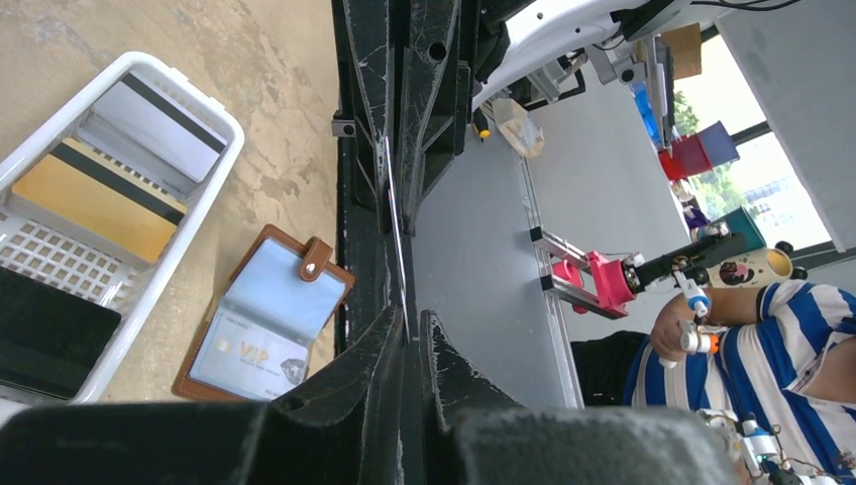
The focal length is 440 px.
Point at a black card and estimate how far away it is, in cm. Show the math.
Pixel: (58, 328)
Edges: (23, 389), (61, 291)
Apparent size = √((61 - 23)² + (389 - 291)²) = 105 px
True size ≈ 5.5 cm
Distance from the camera = focal length · true size / apparent size = 440 · 5.5 / 105 = 23.0 cm
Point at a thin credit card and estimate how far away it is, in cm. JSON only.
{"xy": [250, 363], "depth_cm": 35.8}
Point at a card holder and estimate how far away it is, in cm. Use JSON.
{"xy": [313, 252], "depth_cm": 38.7}
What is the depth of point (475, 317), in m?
0.657
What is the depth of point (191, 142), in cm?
35.8
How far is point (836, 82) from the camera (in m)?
2.285
